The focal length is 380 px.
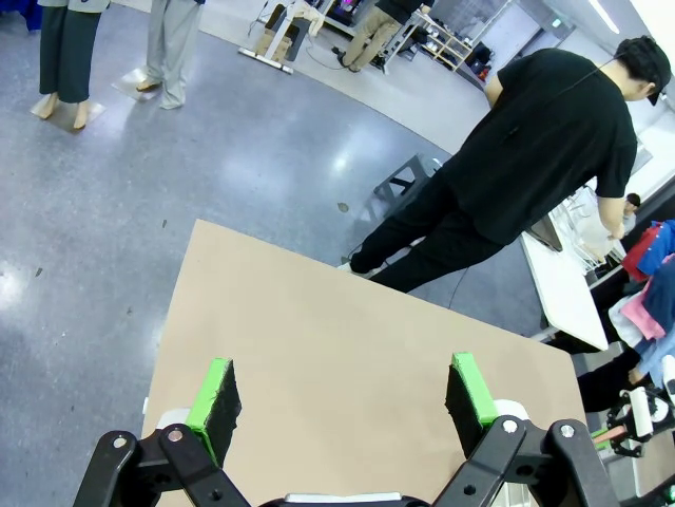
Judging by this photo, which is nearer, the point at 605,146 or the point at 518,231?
the point at 605,146

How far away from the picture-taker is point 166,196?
1569 mm

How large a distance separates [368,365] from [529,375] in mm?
534

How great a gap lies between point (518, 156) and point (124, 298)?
4.475 ft

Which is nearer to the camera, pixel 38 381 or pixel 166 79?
pixel 38 381

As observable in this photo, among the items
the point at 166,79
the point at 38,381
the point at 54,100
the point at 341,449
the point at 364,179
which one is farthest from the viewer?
the point at 364,179

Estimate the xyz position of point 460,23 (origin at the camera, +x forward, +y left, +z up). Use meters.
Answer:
(5.215, -2.027, 3.857)

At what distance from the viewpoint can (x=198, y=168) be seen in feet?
5.778

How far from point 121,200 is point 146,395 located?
831 mm

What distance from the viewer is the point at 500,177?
3.288 feet

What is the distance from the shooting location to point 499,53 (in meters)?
5.410

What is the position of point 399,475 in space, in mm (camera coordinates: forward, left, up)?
(542, -100, -346)

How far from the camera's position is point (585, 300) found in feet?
4.814

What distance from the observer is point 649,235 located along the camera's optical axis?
6.969 ft

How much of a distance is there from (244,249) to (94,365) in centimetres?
84.8

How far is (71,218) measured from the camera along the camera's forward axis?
1266mm

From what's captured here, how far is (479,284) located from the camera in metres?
2.655

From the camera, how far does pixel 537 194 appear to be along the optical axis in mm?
962

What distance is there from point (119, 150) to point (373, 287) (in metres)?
1.485

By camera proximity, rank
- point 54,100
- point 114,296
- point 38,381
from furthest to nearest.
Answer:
1. point 54,100
2. point 114,296
3. point 38,381

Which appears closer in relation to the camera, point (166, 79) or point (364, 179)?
point (166, 79)

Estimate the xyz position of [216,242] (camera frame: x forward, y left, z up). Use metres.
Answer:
(0.609, 0.197, 0.028)

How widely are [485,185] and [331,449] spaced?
84.6 centimetres
